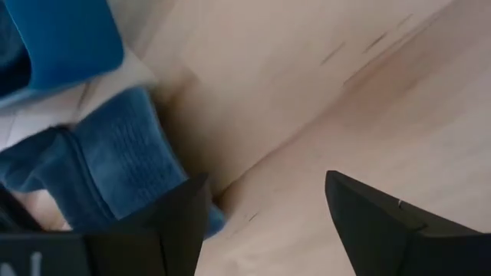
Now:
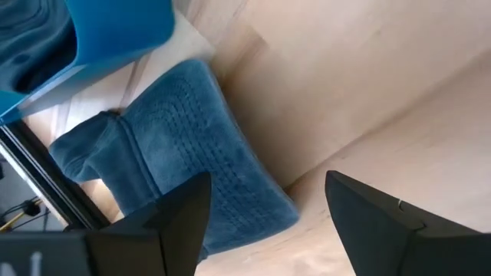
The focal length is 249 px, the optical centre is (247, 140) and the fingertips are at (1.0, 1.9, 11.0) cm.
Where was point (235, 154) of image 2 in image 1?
[165, 167]
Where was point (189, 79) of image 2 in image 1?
[133, 104]
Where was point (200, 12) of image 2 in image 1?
[146, 49]
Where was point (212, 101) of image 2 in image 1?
[150, 125]
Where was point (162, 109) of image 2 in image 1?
[108, 128]
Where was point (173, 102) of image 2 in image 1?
[118, 123]
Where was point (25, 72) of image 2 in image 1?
out of view
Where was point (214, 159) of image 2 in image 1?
[150, 170]
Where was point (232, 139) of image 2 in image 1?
[164, 156]
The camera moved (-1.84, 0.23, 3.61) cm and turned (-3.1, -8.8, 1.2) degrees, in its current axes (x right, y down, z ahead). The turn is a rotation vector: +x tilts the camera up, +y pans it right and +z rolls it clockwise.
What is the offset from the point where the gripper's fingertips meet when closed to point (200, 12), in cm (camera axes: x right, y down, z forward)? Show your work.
Match in image 1: (146, 49)
Lens distortion: small
With the camera's turn undone = (146, 49) rotated by (3.1, 8.8, -1.2) degrees = (185, 40)
Parallax in y = 40 − 12 = 28 px
Pixels from centre = 40 − 140 = -100 px
Depth = (focal length × move down − pixels from centre × move ahead) ÷ parallax = (249 × 0.23 − (-100) × 3.61) ÷ 28 = (57.27 − (-361)) ÷ 28 = 418.27 ÷ 28 = 14.9 cm
Right of the camera = (x − centre x) × depth ÷ focal length = (200 − 247) × 14.9 ÷ 249 = -2.8 cm
Down from the camera = (y − centre y) × depth ÷ focal length = (12 − 140) × 14.9 ÷ 249 = -7.7 cm
From the fingertips = (right, down, depth) − fingertips = (-2.8, -7.7, 14.9) − (1.0, 1.9, 11.0) = (-3.8, -9.6, 3.9) cm
Between the fingers? no
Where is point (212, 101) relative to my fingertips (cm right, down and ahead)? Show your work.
Match in image 1: (150, 125)
Lens distortion: small
With the camera's turn undone = (150, 125) rotated by (3.1, 8.8, -1.2) degrees = (191, 114)
Parallax in x = 191 − 212 = -21 px
Pixels from centre = 191 − 247 = -56 px
Depth = (focal length × move right − pixels from centre × move ahead) ÷ parallax = (249 × (-1.84) − (-56) × 3.61) ÷ (-21) = (-458.16 − (-202.16)) ÷ (-21) = -256 ÷ (-21) = 12.2 cm
Right of the camera = (x − centre x) × depth ÷ focal length = (212 − 247) × 12.2 ÷ 249 = -1.7 cm
Down from the camera = (y − centre y) × depth ÷ focal length = (101 − 140) × 12.2 ÷ 249 = -1.9 cm
From the fingertips = (right, down, depth) − fingertips = (-1.7, -1.9, 12.2) − (1.0, 1.9, 11.0) = (-2.7, -3.8, 1.2) cm
Between the fingers? no
